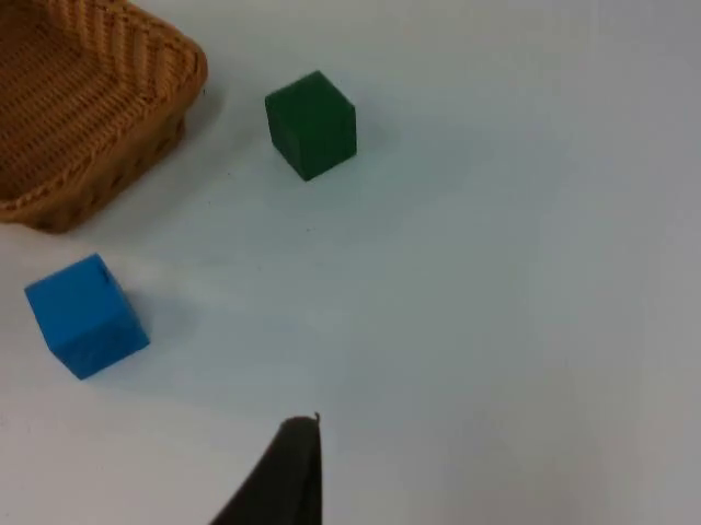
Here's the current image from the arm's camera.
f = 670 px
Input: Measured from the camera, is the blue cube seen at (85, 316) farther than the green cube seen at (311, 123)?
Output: No.
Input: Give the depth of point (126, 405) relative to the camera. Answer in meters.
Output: 0.422
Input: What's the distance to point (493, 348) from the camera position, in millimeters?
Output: 433
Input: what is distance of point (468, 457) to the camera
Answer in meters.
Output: 0.397
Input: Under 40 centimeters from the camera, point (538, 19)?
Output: No.
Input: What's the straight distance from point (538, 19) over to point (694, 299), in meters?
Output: 0.290
